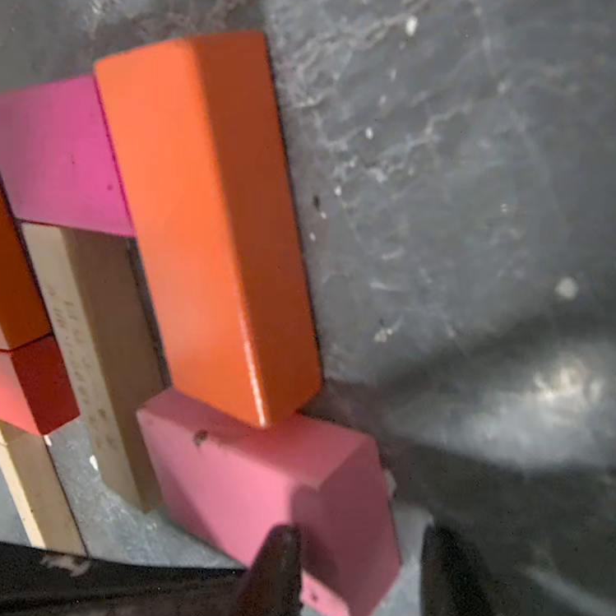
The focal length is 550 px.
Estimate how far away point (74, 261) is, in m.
0.130
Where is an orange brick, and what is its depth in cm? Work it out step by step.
Location: (189, 90)
Opposite edges: (177, 39), (244, 421)
Size in pixels = √((244 − 177)² + (421 − 39)²) = 388 px
Actual size ≈ 6.0 cm
Depth = focal length × actual size / size in pixels = 550 × 6.0 / 388 = 8.5 cm
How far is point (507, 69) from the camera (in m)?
0.068
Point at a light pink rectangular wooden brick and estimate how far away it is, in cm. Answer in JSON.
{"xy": [243, 478], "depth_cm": 10.5}
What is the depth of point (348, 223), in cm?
9.0
